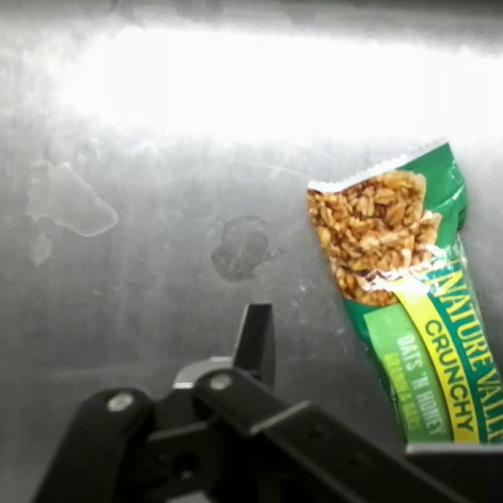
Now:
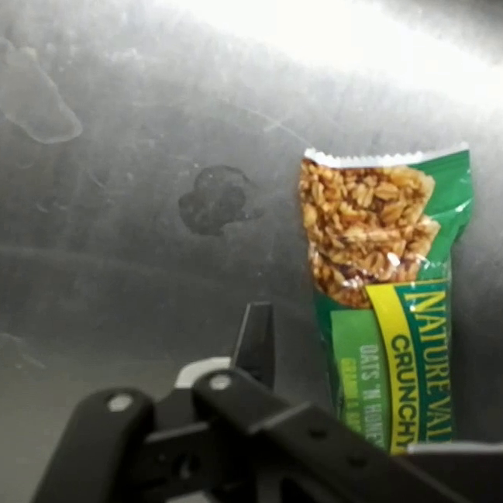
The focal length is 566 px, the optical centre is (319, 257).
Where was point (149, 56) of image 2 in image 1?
[161, 142]
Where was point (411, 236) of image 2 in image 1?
[418, 231]
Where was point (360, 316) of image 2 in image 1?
[390, 312]
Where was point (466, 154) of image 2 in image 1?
[447, 147]
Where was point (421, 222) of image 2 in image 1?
[424, 217]
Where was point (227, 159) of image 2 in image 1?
[244, 210]
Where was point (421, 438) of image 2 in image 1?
[478, 417]
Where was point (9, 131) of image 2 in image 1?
[61, 234]
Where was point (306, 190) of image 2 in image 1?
[316, 215]
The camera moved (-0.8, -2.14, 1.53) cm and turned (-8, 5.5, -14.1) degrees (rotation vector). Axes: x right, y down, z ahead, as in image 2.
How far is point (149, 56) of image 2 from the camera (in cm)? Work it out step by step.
Match in image 1: (161, 142)
Lens distortion: small
Corrected for the turn = (161, 142) rotated by (8, -5.5, 14.1) degrees = (138, 7)
Shift in y = 7 - 56 = -49 px
Pixels from centre = 7 - 257 = -250 px
Depth = (focal length * move down - pixels from centre * move ahead) / shift = (566 * (-2.14) - (-250) * 1.53) / (-49) = (-1211.24 - (-382.5)) / (-49) = -828.74 / (-49) = 16.9 cm
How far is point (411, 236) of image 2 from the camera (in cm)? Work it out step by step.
Match in image 1: (418, 231)
Lens distortion: small
Corrected for the turn = (418, 231) rotated by (8, -5.5, 14.1) degrees = (377, 171)
Shift in y = 171 - 236 = -65 px
Pixels from centre = 171 - 257 = -86 px
Depth = (focal length * move down - pixels from centre * move ahead) / shift = (566 * (-2.14) - (-86) * 1.53) / (-65) = (-1211.24 - (-131.58)) / (-65) = -1079.66 / (-65) = 16.6 cm
